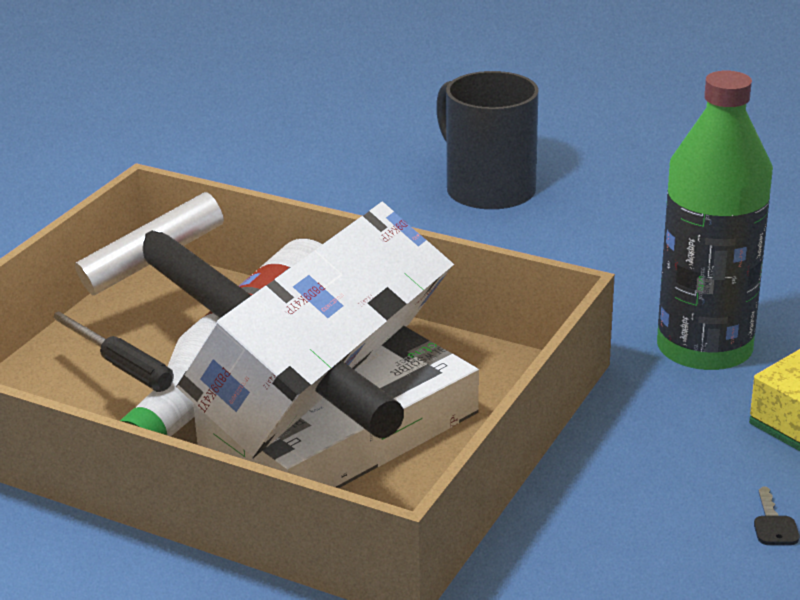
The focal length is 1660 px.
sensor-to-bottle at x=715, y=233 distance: 44 inches
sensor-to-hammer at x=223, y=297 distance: 44 inches
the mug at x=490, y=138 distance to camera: 53 inches
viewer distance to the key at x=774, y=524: 40 inches
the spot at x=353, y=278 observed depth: 43 inches
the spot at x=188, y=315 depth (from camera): 49 inches
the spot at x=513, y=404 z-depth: 40 inches
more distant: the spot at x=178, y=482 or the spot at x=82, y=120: the spot at x=82, y=120
